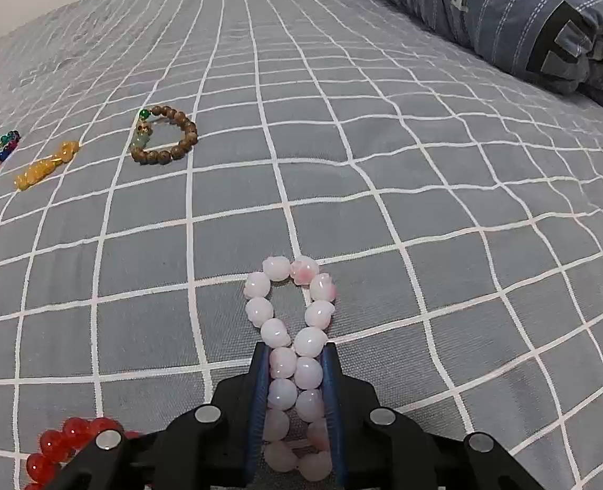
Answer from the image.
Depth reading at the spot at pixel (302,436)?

Somewhere near 98 millimeters.

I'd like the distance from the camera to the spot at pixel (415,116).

Looks like 225 millimeters.

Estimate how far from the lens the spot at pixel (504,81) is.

Around 316 millimeters.

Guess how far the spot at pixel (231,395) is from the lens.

Roughly 81 millimeters.

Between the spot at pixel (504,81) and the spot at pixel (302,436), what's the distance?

Roughly 437 millimeters in a straight line.

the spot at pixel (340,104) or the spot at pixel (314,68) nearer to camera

I'd say the spot at pixel (340,104).

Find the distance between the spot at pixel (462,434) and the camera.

Around 101 millimeters.

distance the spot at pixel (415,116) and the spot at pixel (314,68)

I'd say 119 millimeters.

